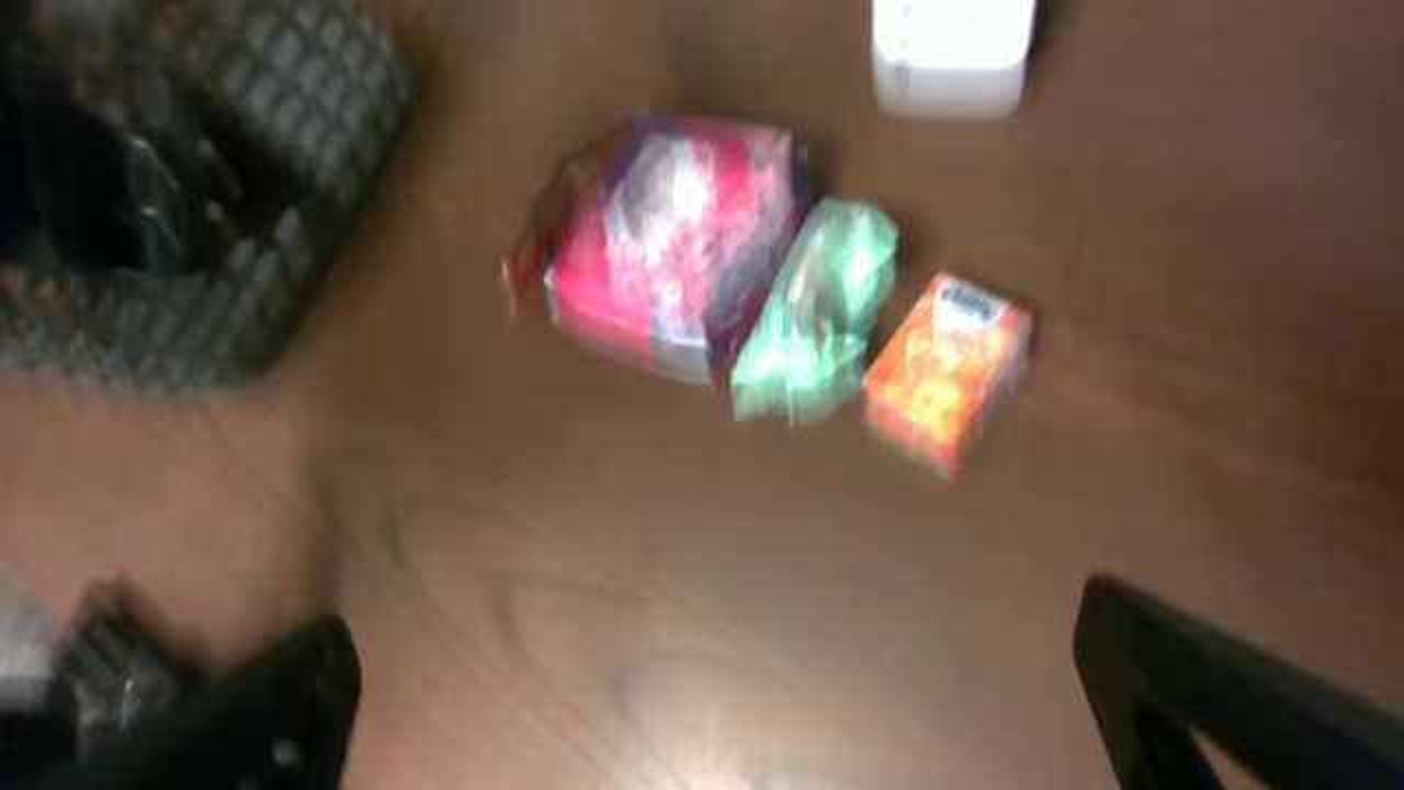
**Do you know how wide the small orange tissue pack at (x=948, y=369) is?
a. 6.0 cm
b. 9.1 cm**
a

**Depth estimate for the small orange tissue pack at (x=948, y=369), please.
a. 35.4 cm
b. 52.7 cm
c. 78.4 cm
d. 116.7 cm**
a

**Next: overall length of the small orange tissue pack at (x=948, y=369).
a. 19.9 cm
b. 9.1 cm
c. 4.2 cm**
b

